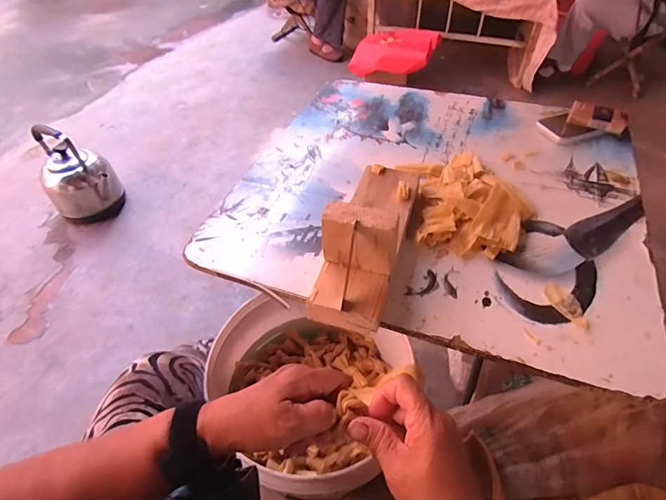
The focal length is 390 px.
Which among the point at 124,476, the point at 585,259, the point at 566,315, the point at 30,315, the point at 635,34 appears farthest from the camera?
the point at 635,34

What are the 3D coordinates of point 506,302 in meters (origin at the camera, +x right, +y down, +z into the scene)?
(0.208, 0.063, 0.472)

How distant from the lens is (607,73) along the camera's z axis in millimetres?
1847

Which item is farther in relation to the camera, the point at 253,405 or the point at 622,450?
the point at 622,450

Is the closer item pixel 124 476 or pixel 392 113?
pixel 124 476

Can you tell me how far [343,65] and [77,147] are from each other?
1.462 meters

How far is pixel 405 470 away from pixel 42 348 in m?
1.078

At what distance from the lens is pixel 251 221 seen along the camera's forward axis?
0.595m

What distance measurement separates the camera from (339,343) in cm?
74.5

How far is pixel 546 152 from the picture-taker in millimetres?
671

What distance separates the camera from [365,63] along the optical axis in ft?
6.244

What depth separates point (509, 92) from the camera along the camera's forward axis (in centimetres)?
192.4

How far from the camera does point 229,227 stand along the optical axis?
23.05 inches

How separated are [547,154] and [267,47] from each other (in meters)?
2.119

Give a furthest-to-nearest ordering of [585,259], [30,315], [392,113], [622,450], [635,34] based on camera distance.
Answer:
[635,34], [30,315], [392,113], [622,450], [585,259]

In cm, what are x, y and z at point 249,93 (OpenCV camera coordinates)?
(-41.8, -78.3, 196.3)

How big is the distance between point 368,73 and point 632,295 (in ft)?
5.550

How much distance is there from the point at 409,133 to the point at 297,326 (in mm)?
421

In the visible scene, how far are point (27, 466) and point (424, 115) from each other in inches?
30.22

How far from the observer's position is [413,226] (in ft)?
1.865

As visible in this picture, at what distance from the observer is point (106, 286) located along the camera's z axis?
1152 mm

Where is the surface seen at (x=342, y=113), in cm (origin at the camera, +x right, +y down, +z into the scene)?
(2.0, -28.0, 80.7)

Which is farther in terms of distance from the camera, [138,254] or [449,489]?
[138,254]
